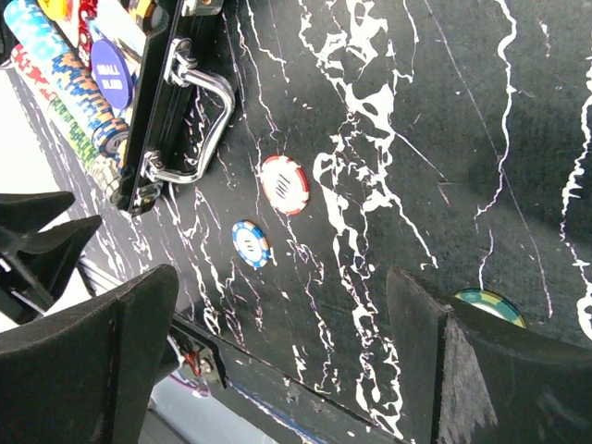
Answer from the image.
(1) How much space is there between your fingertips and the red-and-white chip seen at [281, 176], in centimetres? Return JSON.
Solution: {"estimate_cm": 12.1}
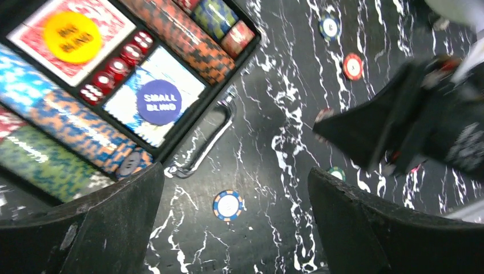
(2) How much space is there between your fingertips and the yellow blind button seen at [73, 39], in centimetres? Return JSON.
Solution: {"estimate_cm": 20.8}
